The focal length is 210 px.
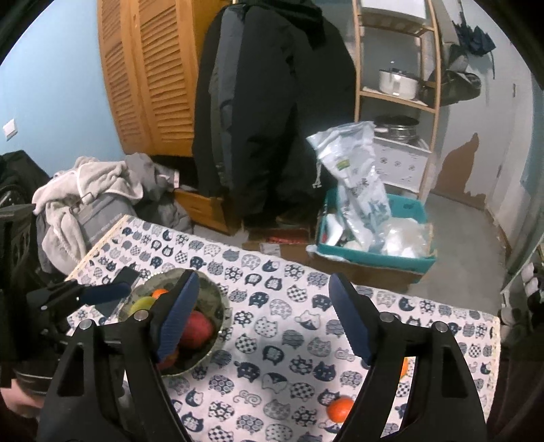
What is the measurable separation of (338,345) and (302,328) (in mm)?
78

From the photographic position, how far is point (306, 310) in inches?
14.53

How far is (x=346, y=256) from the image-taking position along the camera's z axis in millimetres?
508

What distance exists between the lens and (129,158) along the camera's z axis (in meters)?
0.824

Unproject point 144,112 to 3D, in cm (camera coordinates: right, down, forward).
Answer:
(-56.3, -51.3, 78.9)

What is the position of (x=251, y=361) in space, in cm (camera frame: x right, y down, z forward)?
(-2.0, 23.5, 29.3)

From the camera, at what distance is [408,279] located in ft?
1.589

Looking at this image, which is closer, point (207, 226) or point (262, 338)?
point (262, 338)

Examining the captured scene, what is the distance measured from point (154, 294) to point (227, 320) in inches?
6.61

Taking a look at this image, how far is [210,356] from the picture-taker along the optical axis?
300 mm

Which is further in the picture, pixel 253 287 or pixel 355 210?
pixel 355 210

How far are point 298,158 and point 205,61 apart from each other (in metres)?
0.448

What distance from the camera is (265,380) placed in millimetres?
270

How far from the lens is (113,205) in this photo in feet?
1.972

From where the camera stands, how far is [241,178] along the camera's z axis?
61.2 cm

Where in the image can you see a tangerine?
(340, 408)

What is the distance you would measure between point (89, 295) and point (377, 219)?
641mm
